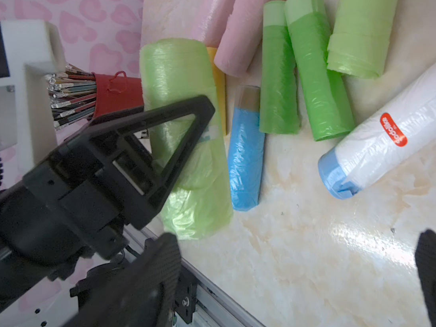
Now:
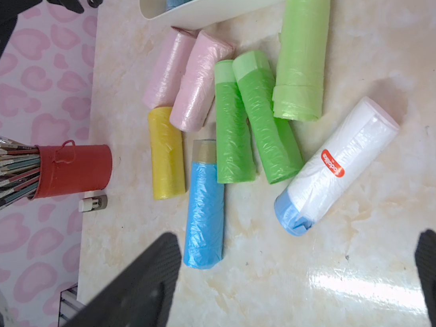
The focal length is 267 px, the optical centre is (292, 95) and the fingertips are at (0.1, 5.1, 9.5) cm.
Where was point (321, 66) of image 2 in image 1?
[390, 13]
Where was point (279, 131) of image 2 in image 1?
[331, 86]
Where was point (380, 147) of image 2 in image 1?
out of view
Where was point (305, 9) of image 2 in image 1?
out of view
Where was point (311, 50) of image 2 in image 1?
out of view
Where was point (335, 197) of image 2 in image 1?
[390, 166]
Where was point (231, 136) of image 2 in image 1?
[277, 85]
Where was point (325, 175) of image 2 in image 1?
[383, 141]
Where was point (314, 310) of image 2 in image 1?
[348, 272]
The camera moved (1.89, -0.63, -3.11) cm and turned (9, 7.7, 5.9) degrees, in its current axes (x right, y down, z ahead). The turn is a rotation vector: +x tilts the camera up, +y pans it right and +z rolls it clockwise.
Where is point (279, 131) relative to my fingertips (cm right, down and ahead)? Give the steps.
Same point in image 1: (331, 86)
Lens distortion: small
With the camera's turn undone = (331, 86) rotated by (-9, -7.7, -5.9) degrees = (296, 126)
Disparity in x = 296 - 279 = 17 px
Pixels from centre = 296 - 292 = 4 px
Depth = (focal length * move right - pixels from centre * move ahead) / disparity = (267 * 1.89 - 4 * (-3.11)) / 17 = (504.63 - (-12.44)) / 17 = 517.07 / 17 = 30.4 cm
Right of the camera ≈ -1.5 cm
Down from the camera ≈ 3.9 cm
Offset = (right, down, depth) - fingertips = (-1.5, 3.9, 30.4) - (0.1, 5.1, 9.5) = (-1.6, -1.2, 20.9) cm
Between the fingers? no
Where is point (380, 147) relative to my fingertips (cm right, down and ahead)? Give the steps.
Same point in image 1: out of view, so can't triangulate
Depth by eye ≈ 23.7 cm
Right of the camera ≈ 7.8 cm
Down from the camera ≈ 4.3 cm
Offset = (right, down, depth) - fingertips = (7.8, 4.3, 23.7) - (0.1, 5.1, 9.5) = (7.7, -0.8, 14.2) cm
Between the fingers? no
